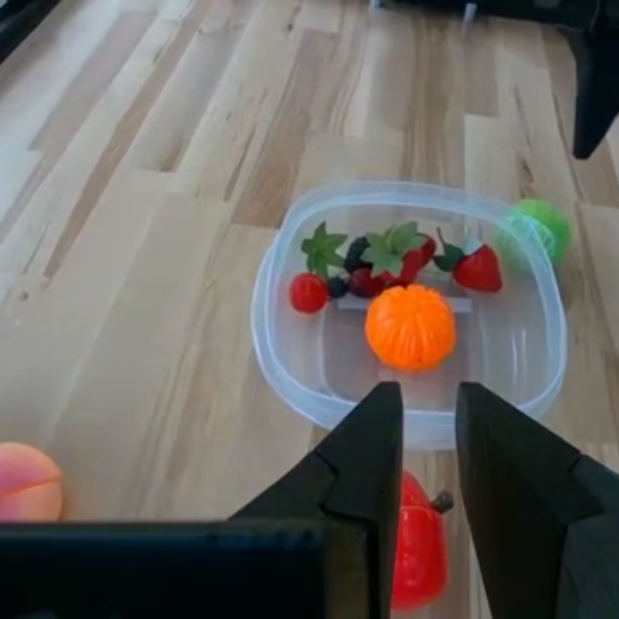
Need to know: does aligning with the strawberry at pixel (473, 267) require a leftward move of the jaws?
no

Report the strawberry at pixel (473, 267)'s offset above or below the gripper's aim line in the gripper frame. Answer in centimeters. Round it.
4 cm down

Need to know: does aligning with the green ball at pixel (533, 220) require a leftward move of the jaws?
no

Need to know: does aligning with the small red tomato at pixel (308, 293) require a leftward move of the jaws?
yes

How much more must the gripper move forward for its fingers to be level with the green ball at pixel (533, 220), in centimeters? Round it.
about 28 cm

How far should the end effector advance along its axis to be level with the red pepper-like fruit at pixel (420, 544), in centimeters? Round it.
about 10 cm

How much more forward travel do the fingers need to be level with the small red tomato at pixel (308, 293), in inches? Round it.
about 9 in

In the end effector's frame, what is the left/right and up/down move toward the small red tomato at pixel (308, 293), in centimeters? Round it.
6 cm left; 5 cm down

